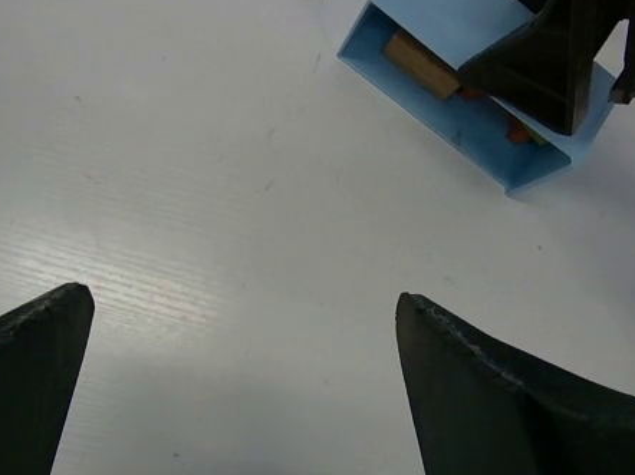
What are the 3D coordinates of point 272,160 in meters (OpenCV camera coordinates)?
(-0.032, -0.053, 0.387)

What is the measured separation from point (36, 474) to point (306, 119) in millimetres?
320

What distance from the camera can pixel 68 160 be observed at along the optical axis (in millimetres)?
351

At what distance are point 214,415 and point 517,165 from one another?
0.281 meters

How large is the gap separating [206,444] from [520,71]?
0.283 metres

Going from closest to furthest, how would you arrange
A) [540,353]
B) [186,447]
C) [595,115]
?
[186,447] → [595,115] → [540,353]

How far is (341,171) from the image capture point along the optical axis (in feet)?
1.308

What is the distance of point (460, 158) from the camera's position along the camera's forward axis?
16.74 inches

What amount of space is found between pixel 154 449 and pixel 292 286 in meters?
0.133

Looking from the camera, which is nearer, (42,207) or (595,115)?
(42,207)

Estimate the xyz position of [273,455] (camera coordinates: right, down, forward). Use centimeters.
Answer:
(-2.8, 13.7, 35.1)

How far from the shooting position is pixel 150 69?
37.6 centimetres

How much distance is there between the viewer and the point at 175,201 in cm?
36.4

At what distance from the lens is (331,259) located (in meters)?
0.385

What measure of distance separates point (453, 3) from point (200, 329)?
0.258 meters

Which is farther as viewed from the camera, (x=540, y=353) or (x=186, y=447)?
(x=540, y=353)

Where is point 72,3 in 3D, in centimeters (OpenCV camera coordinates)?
(-16.8, -16.1, 37.1)

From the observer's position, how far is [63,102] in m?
0.357

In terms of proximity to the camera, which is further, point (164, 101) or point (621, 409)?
point (164, 101)

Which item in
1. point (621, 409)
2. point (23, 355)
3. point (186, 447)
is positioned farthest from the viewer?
point (186, 447)

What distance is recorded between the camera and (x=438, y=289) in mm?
401

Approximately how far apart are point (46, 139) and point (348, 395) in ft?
0.843

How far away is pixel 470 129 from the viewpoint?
43.0 cm
